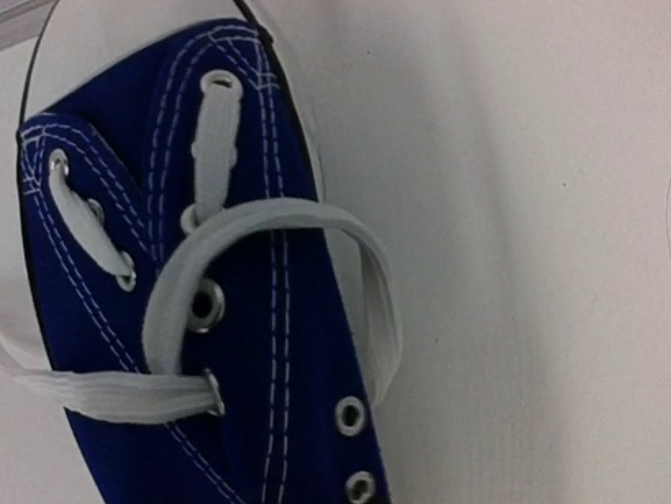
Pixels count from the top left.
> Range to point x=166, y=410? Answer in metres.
Close to 0.084 m.
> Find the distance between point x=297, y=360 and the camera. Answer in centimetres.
It's 8.2 cm away.
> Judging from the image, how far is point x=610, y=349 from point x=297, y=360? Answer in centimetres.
Estimated: 10.4 cm.
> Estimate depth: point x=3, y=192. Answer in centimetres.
I'd say 14.4 cm.
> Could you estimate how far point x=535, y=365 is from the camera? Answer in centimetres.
I'd estimate 12.7 cm.
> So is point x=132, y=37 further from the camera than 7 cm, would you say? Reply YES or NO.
YES
